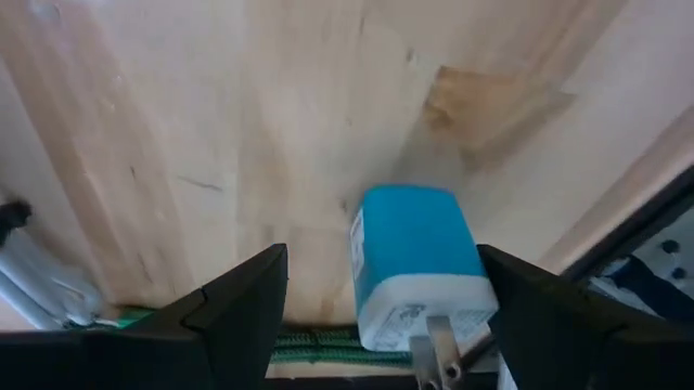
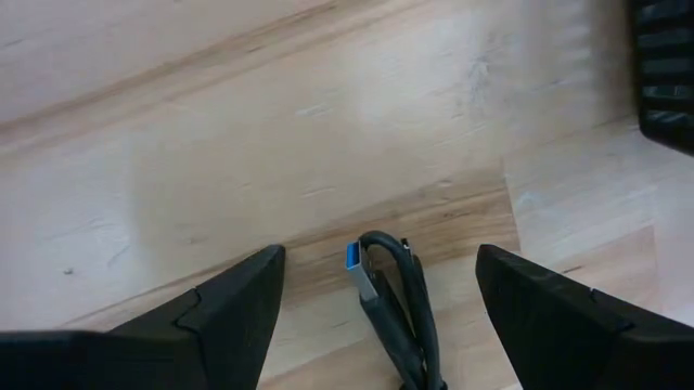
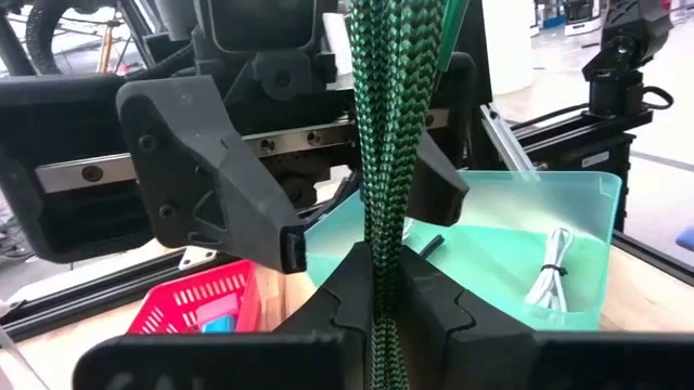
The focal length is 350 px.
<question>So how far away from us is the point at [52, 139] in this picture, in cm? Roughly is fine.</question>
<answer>12 cm</answer>
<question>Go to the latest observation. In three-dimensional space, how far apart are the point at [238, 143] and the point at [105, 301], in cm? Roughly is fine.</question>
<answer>47 cm</answer>
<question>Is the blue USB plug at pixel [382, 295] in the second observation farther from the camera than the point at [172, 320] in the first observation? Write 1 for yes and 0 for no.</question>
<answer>1</answer>
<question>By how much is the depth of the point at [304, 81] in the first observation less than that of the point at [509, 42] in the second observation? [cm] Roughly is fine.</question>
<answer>2 cm</answer>
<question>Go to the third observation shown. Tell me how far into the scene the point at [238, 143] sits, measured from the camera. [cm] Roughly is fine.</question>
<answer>10 cm</answer>
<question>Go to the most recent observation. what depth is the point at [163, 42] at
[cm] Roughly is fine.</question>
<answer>21 cm</answer>
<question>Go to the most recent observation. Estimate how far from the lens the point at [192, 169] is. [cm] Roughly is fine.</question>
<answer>12 cm</answer>
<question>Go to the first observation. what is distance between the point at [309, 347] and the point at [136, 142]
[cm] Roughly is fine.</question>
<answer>12 cm</answer>
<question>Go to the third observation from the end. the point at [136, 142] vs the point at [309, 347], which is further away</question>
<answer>the point at [309, 347]</answer>
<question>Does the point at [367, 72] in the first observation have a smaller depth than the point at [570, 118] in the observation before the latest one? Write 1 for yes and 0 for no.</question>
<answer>1</answer>
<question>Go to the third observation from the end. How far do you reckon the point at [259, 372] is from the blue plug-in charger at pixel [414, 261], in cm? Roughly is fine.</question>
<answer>4 cm</answer>
